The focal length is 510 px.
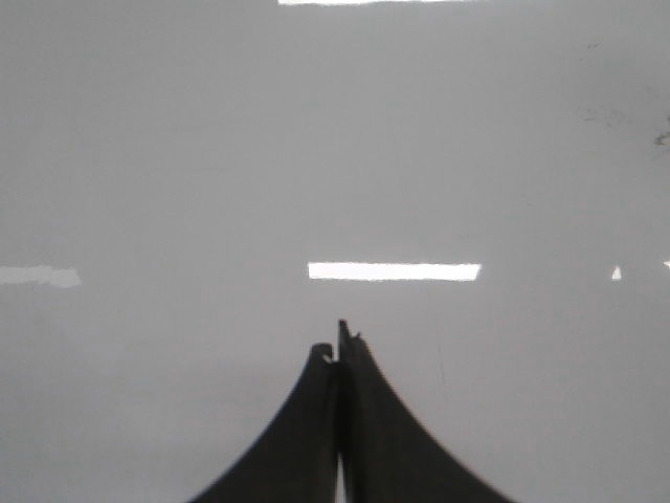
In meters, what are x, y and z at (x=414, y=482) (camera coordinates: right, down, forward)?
(0.010, 0.030, 0.064)

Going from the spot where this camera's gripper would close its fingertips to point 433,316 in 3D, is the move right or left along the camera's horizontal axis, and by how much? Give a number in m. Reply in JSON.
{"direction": "right", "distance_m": 0.069}

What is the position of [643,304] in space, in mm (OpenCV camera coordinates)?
(217, 45, 362)

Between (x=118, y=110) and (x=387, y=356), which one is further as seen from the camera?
(x=118, y=110)

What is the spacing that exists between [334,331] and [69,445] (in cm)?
20.1

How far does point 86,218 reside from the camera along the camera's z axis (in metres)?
0.388

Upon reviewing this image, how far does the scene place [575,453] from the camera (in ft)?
1.140

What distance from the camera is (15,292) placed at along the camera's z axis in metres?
0.382

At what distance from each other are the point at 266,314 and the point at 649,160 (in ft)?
0.989

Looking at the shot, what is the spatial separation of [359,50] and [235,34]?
10.0 centimetres

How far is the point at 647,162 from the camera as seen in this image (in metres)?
0.381

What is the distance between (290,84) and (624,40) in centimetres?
25.9

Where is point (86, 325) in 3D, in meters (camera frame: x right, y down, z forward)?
(-0.177, 0.062, 0.374)

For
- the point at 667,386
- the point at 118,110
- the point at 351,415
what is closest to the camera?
the point at 351,415

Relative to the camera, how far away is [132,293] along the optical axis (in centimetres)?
37.6

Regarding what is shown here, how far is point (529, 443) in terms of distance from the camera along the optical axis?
349mm

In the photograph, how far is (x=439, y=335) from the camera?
1.190 feet

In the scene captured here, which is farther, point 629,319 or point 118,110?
point 118,110

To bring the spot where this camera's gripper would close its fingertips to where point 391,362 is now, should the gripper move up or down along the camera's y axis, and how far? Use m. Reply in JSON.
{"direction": "down", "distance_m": 0.054}

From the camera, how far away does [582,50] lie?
0.399m

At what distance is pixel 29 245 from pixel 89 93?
12.5 centimetres

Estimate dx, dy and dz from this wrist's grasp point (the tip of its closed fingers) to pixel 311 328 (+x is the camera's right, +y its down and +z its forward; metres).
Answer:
(-0.018, 0.031, 0.250)

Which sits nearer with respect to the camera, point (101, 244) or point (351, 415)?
point (351, 415)

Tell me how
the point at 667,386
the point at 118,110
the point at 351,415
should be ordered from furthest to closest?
1. the point at 118,110
2. the point at 667,386
3. the point at 351,415

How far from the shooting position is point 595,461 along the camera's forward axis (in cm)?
34.6

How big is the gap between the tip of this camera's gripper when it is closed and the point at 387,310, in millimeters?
254

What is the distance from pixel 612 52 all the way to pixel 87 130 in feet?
1.339
